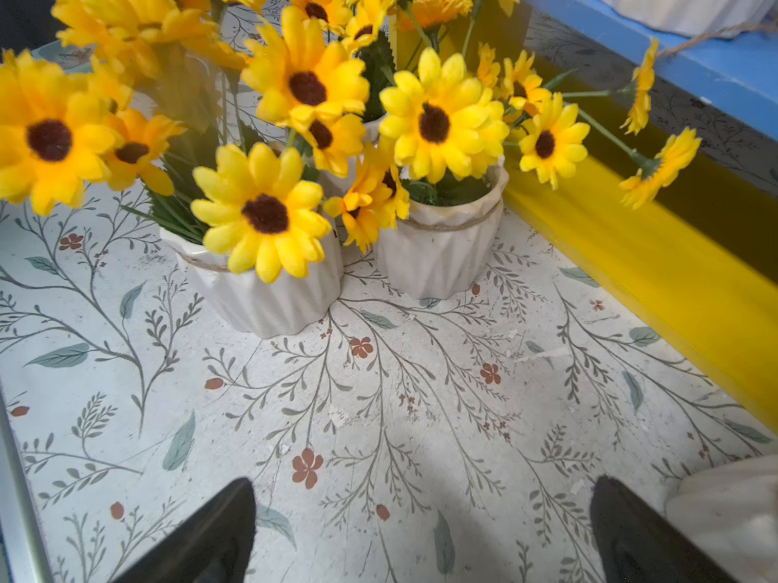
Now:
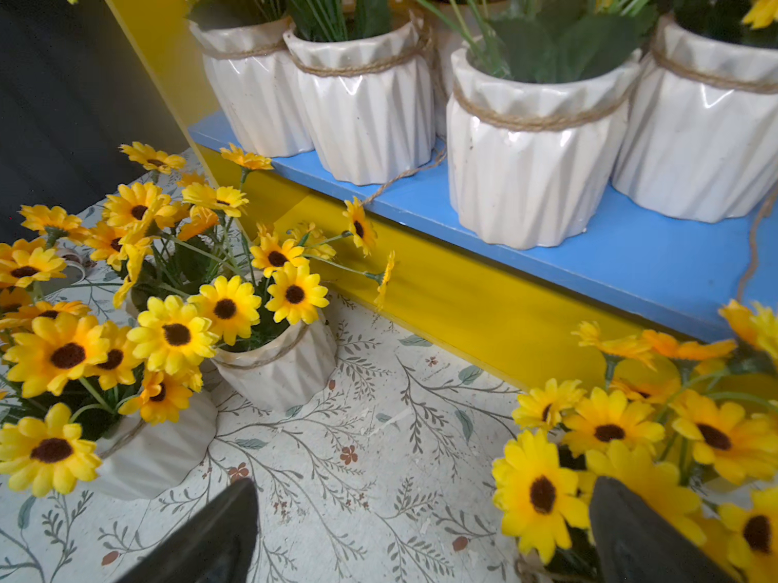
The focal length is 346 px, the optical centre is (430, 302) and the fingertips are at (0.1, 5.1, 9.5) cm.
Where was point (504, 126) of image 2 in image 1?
out of view
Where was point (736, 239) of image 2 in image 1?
out of view
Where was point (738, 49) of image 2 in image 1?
out of view
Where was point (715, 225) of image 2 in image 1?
out of view
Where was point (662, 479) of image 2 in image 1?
out of view
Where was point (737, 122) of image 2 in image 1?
out of view
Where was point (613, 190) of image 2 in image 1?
out of view
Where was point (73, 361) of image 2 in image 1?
[314, 98]
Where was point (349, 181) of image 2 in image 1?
[642, 20]
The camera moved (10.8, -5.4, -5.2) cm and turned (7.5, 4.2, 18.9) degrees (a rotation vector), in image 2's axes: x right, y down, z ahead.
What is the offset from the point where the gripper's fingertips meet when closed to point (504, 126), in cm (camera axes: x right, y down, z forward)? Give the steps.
Same point in image 1: out of view, so can't triangulate
Depth ~ 15.8 cm
Right of the camera ~ 3.4 cm
Down from the camera ~ -7.5 cm
Offset = (right, down, depth) - fingertips = (3.4, -7.5, 15.8) - (0.1, 5.1, 9.5) = (3.3, -12.6, 6.3) cm
Is that point where the fingertips would close? no
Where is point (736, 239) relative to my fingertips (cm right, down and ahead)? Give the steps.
Same point in image 1: out of view, so can't triangulate
Depth ~ 19.6 cm
Right of the camera ~ 17.4 cm
Down from the camera ~ -3.3 cm
Offset = (right, down, depth) - fingertips = (17.4, -3.3, 19.6) - (0.1, 5.1, 9.5) = (17.3, -8.4, 10.1) cm
Is that point where the fingertips would close? no
